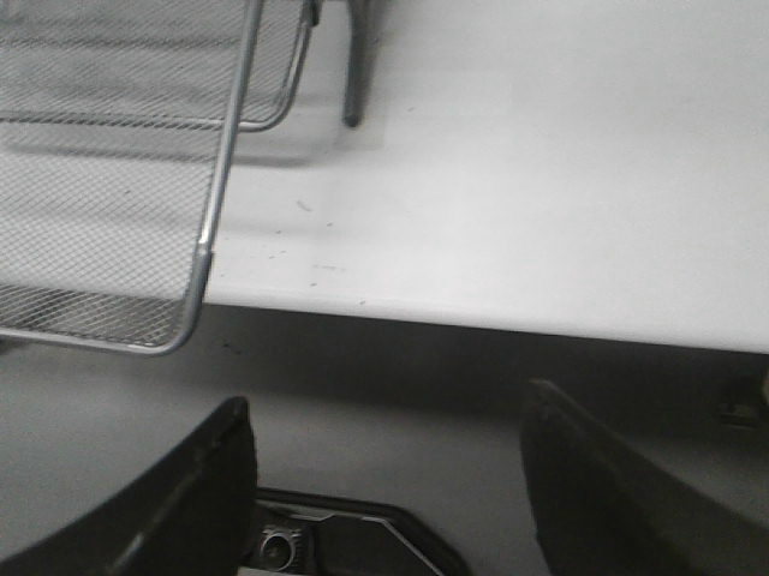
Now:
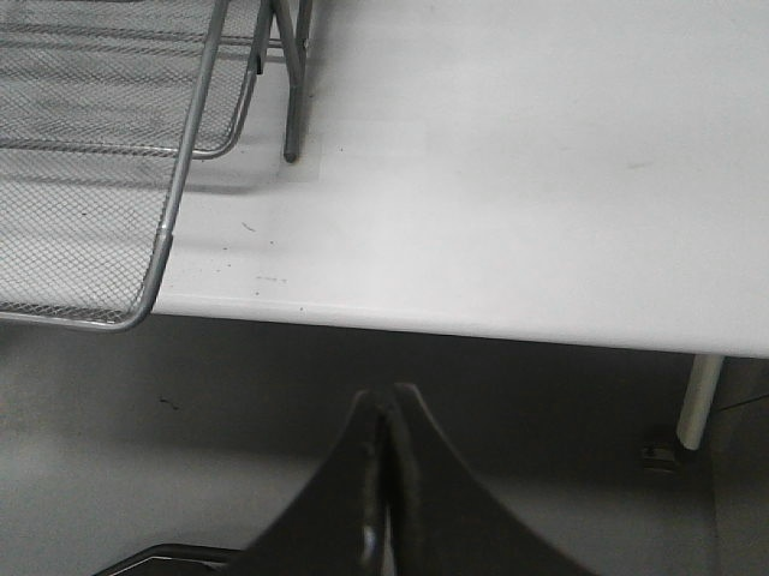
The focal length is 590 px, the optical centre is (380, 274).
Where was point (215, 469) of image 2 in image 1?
[278, 413]
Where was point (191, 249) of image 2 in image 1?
[242, 233]
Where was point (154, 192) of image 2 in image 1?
[198, 164]
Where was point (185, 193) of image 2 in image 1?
[234, 168]
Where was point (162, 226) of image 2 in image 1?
[201, 239]
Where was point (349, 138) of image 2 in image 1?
[418, 96]
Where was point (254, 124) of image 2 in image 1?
[311, 80]
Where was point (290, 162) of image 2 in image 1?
[351, 127]
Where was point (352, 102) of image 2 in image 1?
[422, 51]
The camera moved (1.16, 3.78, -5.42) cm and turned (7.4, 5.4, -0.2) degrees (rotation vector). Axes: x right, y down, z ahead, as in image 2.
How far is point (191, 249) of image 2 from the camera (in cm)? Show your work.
Match in image 1: (242, 233)
Lens distortion: small
Corrected for the turn = (242, 233) rotated by (-7.4, -5.4, 0.2) degrees = (182, 309)
Shift in y = 309 - 249 = 60 px
Pixels from centre = 309 - 274 = 35 px
Depth = (focal length × move down - pixels from centre × move ahead) / shift = (590 × 3.78 - 35 × (-5.42)) / 60 = (2230.2 - (-189.7)) / 60 = 2419.9 / 60 = 40.3 cm
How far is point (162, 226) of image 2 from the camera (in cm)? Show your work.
Match in image 1: (201, 239)
Lens distortion: small
Corrected for the turn = (201, 239) rotated by (-7.4, -5.4, 0.2) degrees = (138, 315)
Shift in y = 315 - 226 = 89 px
Pixels from centre = 315 - 274 = 41 px
Depth = (focal length × move down - pixels from centre × move ahead) / shift = (590 × 3.78 - 41 × (-5.42)) / 89 = (2230.2 - (-222.22)) / 89 = 2452.42 / 89 = 27.6 cm
